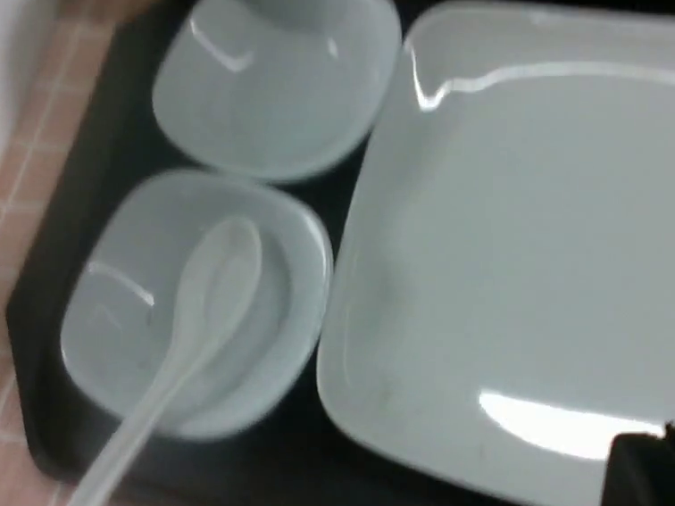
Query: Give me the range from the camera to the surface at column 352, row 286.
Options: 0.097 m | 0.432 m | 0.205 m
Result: 0.432 m
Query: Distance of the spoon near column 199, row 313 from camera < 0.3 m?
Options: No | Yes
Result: No
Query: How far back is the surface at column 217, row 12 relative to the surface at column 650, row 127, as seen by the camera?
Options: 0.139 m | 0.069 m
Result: 0.069 m
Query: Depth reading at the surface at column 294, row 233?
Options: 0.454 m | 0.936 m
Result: 0.454 m
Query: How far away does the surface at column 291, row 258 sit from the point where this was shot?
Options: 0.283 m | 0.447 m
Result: 0.447 m
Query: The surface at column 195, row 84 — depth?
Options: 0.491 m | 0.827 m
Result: 0.491 m
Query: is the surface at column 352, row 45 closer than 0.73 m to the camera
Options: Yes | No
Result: Yes
